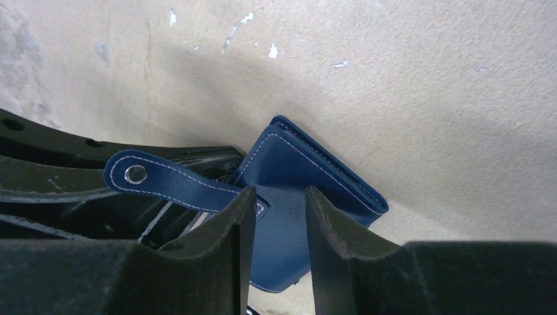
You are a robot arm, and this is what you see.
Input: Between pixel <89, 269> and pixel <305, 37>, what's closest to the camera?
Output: Pixel <89, 269> is nearer.
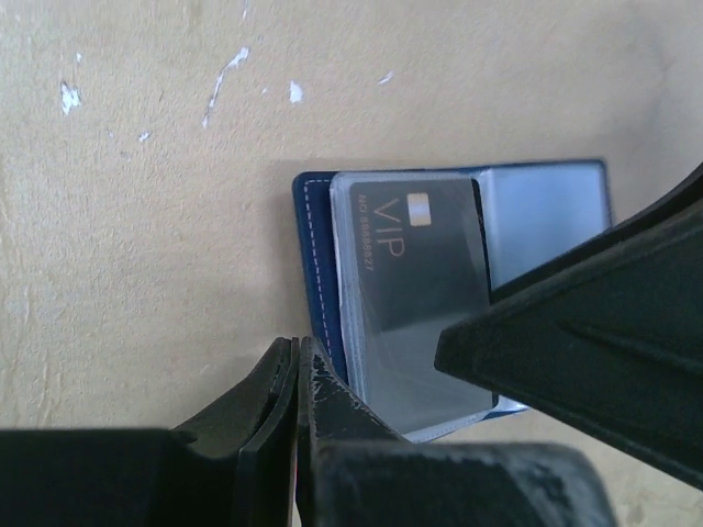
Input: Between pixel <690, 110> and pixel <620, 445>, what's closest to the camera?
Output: Pixel <620, 445> is nearer.
